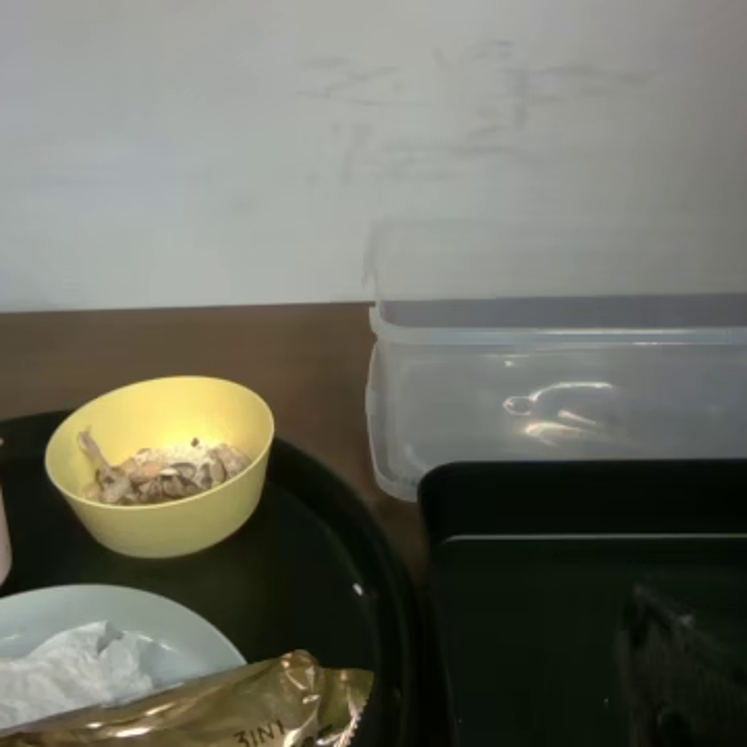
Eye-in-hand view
- What is the lateral distance, with direction, from the gripper tips to the round black tray near (299, 584), in millimeters? Roughly is fine.
= right by 3
- how far is the plate near (194, 652) in front of gripper along the direction its pointing
In millimeters, please. Roughly is fine. Just the number.
= 131
- Shift needed to aim at the plate near (194, 652), excluding any forward motion, in millimeters? Roughly is fine.
= left by 41, down by 148
